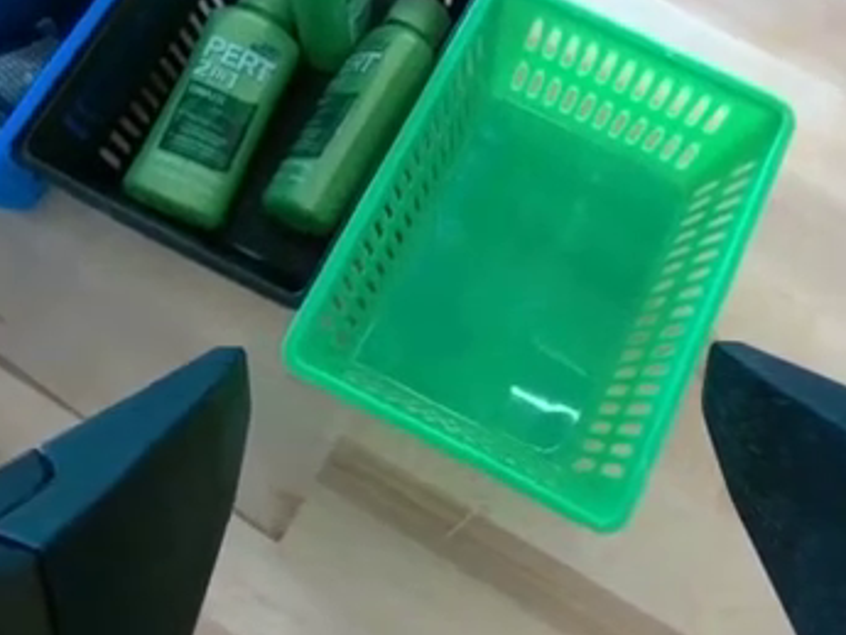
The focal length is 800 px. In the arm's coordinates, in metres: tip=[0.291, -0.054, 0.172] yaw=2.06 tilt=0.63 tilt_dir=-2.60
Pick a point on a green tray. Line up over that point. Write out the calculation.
Green tray: pixel (548, 283)
Going straight down, the gripper lands at: (475, 440)
Offset right in the image: about 0.030 m
Offset up in the image: about 0.061 m
Image right, in the arm's axes = (cos(yaw), sin(yaw)) = (cos(2.06), sin(2.06)) = (-0.470, 0.883)
Image up, in the arm's axes = (-sin(yaw), cos(yaw)) = (-0.883, -0.470)
Move = offset right * image right + offset up * image up = 0.030 * (-0.470, 0.883) + 0.061 * (-0.883, -0.470) = (-0.068, -0.002) m
Goal = tip + move = (0.291, -0.054) + (-0.068, -0.002) = (0.223, -0.056) m
Length of the move = sqrt((-0.068)^2 + (-0.002)^2) = 0.068 m
Already lined up (within 0.02 m)? 0.068 >= 0.02, so no
